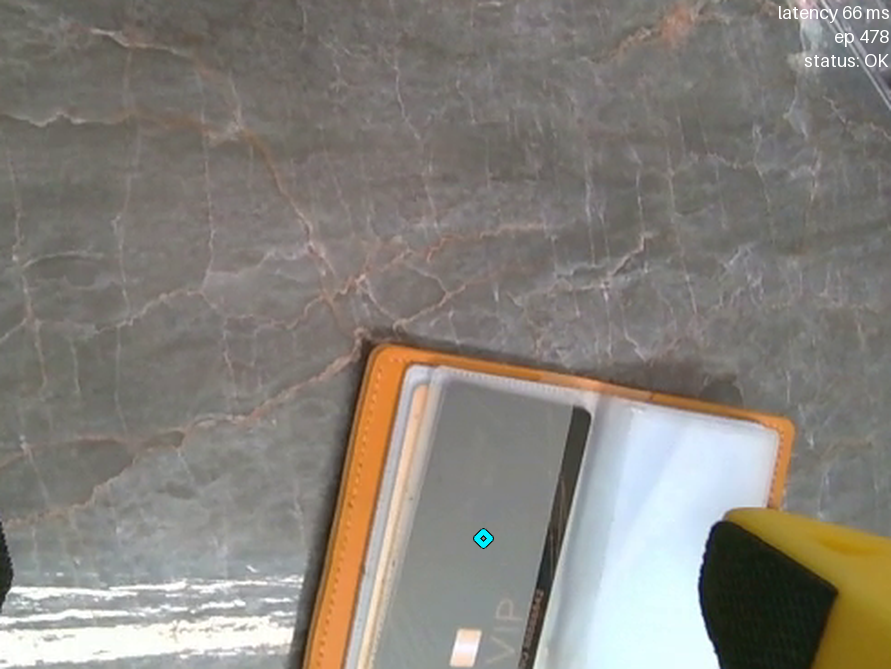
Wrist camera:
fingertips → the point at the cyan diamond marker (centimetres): 13
